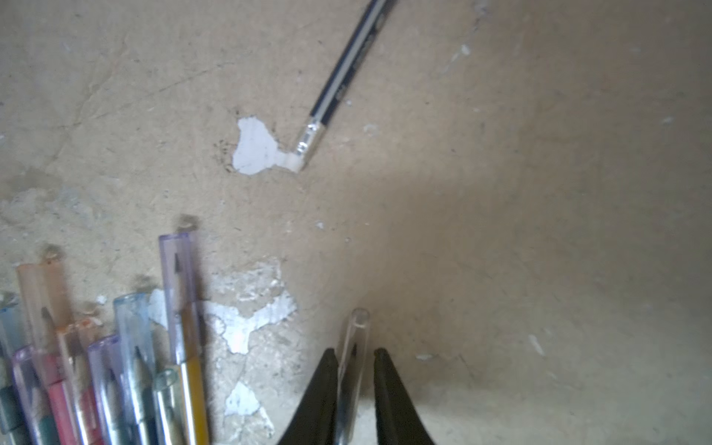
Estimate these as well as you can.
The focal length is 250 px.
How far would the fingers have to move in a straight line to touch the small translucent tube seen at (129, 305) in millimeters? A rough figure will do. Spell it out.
Ninety-one millimetres
